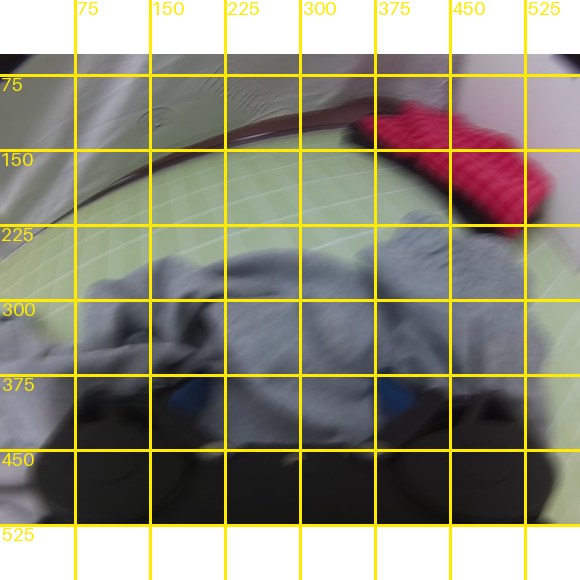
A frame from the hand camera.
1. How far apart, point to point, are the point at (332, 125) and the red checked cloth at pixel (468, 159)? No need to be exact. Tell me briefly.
Looks like 26 cm.
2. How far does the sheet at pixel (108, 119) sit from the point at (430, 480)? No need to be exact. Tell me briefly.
Just about 42 cm.
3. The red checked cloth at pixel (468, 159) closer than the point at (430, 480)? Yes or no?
no
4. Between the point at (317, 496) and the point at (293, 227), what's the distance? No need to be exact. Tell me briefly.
approx 23 cm
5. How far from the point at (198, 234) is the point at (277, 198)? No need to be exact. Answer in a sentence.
That's roughly 9 cm.
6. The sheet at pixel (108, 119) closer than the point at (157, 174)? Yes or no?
yes
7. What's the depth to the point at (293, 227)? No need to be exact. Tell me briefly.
Approximately 25 cm.
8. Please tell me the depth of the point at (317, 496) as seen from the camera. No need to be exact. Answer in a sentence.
The point at (317, 496) sits about 5 cm away.
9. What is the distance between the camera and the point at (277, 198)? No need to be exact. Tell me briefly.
27 cm from the camera.
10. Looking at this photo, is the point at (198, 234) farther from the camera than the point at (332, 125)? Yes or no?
no
